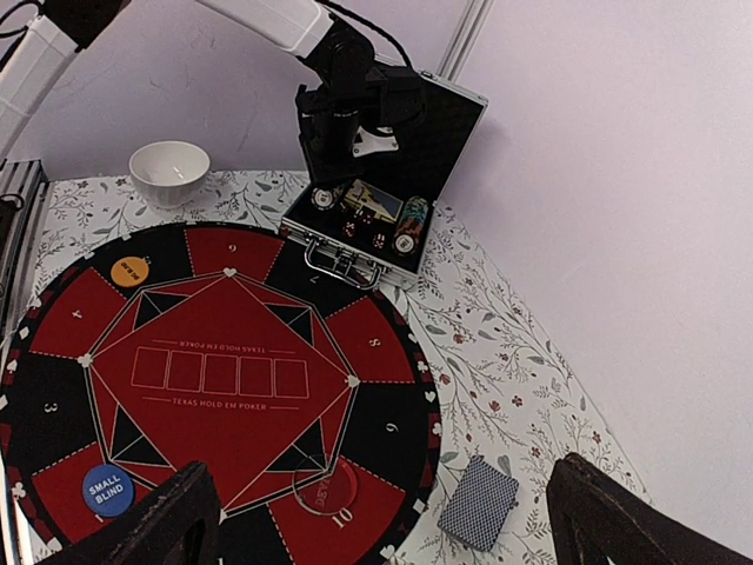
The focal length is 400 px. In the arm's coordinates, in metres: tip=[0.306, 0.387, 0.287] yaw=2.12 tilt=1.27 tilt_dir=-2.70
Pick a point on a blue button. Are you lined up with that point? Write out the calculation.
Blue button: at (108, 485)
Spot straight below the gripper: below the picture
Error right in the picture ~ -0.157 m
Error up in the picture ~ 0.039 m
Picture right, in the arm's axes = (cos(yaw), sin(yaw)) = (cos(2.12), sin(2.12)) = (-0.522, 0.853)
Picture up, in the arm's axes = (-sin(yaw), cos(yaw)) = (-0.853, -0.522)
Move = error right * picture right + error up * picture up = -0.157 * (-0.522, 0.853) + 0.039 * (-0.853, -0.522) = (0.049, -0.154) m
Goal = tip + move = (0.306, 0.387) + (0.049, -0.154) = (0.355, 0.233) m
Length of the move = sqrt(0.049**2 + (-0.154)**2) = 0.162 m
Lined up (within 0.02 m)? 0.162 >= 0.02, so no
